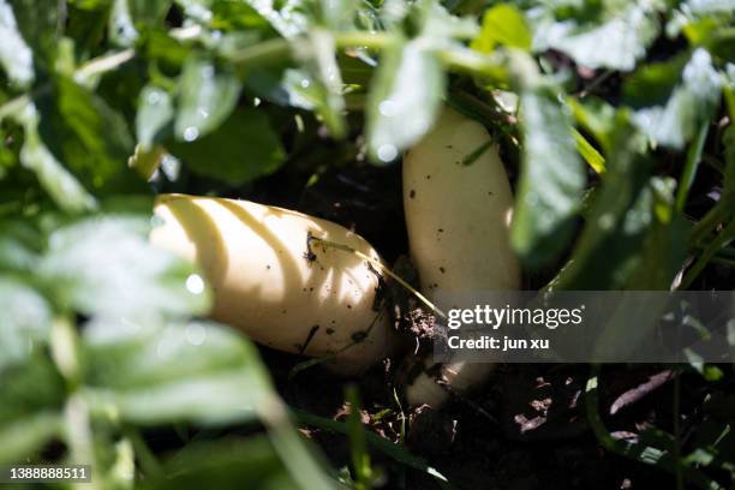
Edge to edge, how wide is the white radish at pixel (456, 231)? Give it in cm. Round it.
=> Roughly 6 centimeters.
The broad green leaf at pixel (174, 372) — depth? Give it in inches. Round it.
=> Roughly 19 inches from the viewpoint.
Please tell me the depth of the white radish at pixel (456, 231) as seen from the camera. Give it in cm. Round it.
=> Around 77 centimeters.
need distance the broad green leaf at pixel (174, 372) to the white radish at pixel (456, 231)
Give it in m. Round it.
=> roughly 0.32 meters
